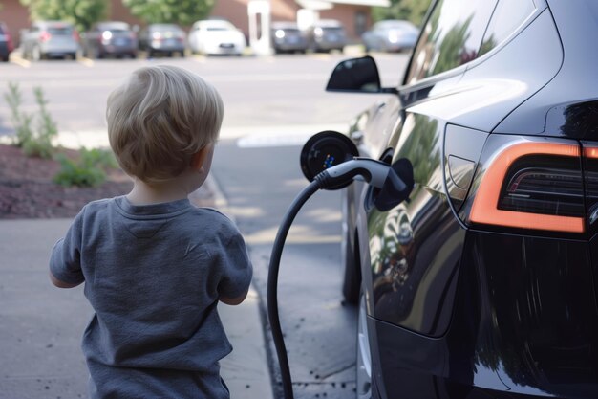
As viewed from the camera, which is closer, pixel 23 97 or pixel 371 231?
pixel 371 231

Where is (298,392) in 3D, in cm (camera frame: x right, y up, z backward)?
(0, -90, -405)

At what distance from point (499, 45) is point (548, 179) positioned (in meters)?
0.72

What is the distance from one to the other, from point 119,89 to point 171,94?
13cm

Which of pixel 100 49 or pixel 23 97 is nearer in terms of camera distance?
pixel 23 97

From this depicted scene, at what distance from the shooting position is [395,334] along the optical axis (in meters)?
2.37

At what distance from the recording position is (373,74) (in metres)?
4.31

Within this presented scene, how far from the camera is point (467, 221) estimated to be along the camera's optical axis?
2113 millimetres

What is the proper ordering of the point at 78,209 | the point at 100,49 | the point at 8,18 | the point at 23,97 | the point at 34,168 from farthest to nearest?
the point at 8,18 > the point at 100,49 > the point at 23,97 > the point at 34,168 > the point at 78,209

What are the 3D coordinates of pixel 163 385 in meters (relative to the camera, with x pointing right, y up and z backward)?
(-0.33, -0.45, -2.10)

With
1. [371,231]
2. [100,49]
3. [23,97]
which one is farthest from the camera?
[100,49]

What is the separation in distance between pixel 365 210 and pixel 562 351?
1.19 metres

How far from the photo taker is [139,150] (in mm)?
1996

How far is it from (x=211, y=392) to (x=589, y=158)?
1.07 meters

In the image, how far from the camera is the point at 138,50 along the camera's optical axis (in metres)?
40.5

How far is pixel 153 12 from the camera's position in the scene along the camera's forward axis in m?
45.9

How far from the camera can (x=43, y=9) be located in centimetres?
4406

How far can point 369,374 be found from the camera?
117 inches

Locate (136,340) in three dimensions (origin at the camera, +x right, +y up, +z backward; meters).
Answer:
(-0.39, -0.34, -2.08)

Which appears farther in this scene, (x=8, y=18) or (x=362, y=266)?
(x=8, y=18)

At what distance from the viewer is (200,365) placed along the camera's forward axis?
6.85ft

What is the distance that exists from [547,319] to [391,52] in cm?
3807

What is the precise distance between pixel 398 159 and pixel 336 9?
54.7 m
